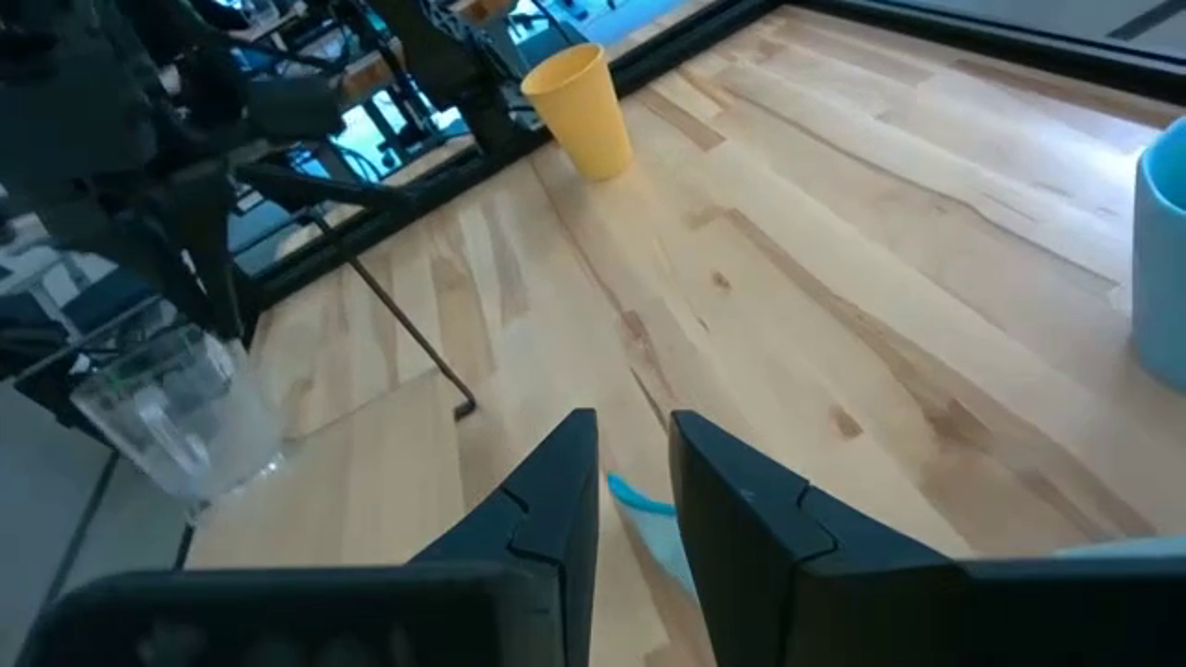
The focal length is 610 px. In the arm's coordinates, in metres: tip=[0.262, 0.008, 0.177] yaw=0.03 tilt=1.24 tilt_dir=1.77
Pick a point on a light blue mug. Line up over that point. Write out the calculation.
Light blue mug: pixel (1159, 223)
Spot straight below the gripper: below the picture
Gap right in the picture ≈ 0.166 m
Gap up in the picture ≈ 0.121 m
Picture right, in the arm's axes = (cos(yaw), sin(yaw)) = (cos(0.03), sin(0.03)) = (1.000, 0.030)
Picture up, in the arm's axes = (-sin(yaw), cos(yaw)) = (-0.030, 1.000)
Move = gap right × picture right + gap up × picture up = 0.166 × (1.000, 0.030) + 0.121 × (-0.030, 1.000) = (0.162, 0.126) m
Target = tip + move = (0.262, 0.008) + (0.162, 0.126) = (0.424, 0.134) m
Length of the move = √(0.162² + 0.126²) = 0.205 m
Already lined up (within 0.02 m)? 0.205 ≥ 0.02, so no
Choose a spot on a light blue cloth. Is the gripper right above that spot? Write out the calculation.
Light blue cloth: pixel (653, 515)
Spot straight below the gripper: below the picture
Gap right in the picture ≈ -0.062 m
Gap up in the picture ≈ 0.099 m
Picture right, in the arm's axes = (cos(yaw), sin(yaw)) = (cos(0.03), sin(0.03)) = (1.000, 0.030)
Picture up, in the arm's axes = (-sin(yaw), cos(yaw)) = (-0.030, 1.000)
Move = gap right × picture right + gap up × picture up = -0.062 × (1.000, 0.030) + 0.099 × (-0.030, 1.000) = (-0.065, 0.097) m
Target = tip + move = (0.262, 0.008) + (-0.065, 0.097) = (0.197, 0.105) m
Length of the move = √((-0.065)² + 0.097²) = 0.117 m
Lined up (within 0.02 m)? 0.117 ≥ 0.02, so no
